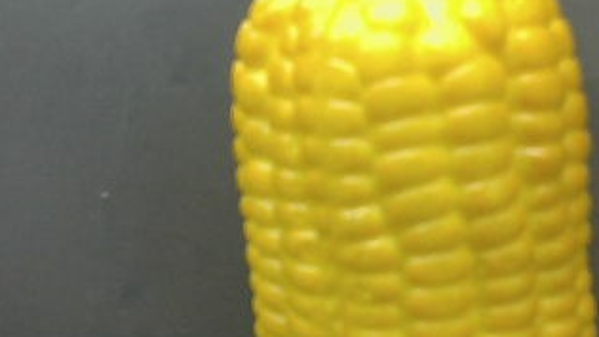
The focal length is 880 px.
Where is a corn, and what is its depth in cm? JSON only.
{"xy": [413, 145], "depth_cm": 10.7}
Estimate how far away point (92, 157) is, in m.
0.163
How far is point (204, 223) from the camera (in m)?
0.163
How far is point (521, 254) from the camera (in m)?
0.112
